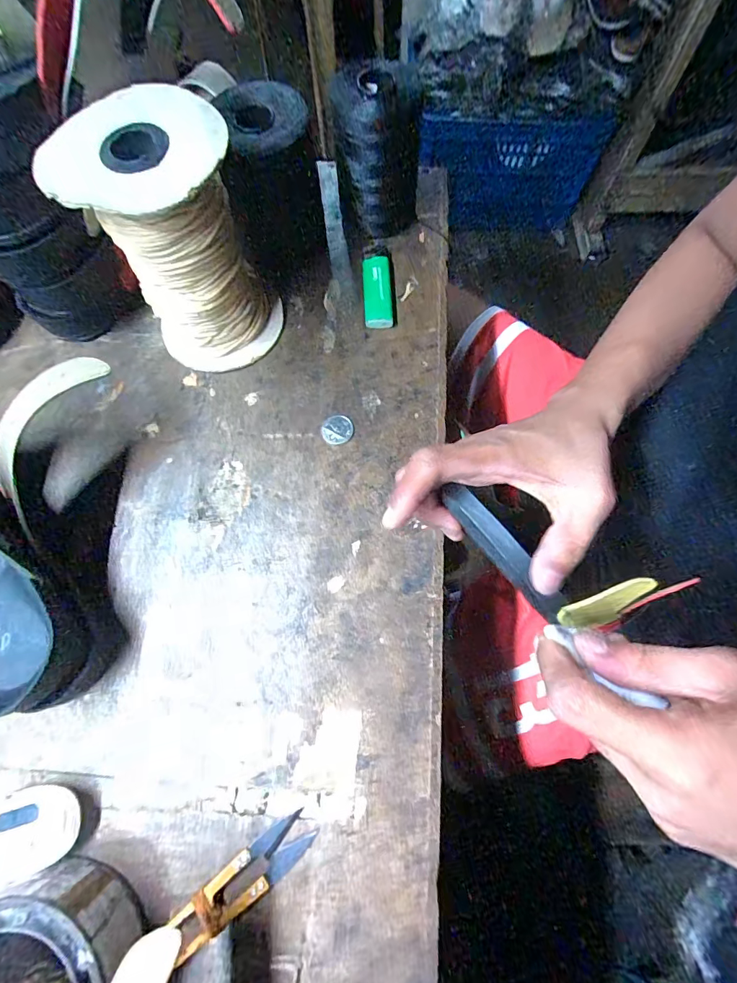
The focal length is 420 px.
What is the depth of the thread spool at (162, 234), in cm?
29.3
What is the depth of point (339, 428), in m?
0.33
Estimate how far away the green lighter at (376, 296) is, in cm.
36.5
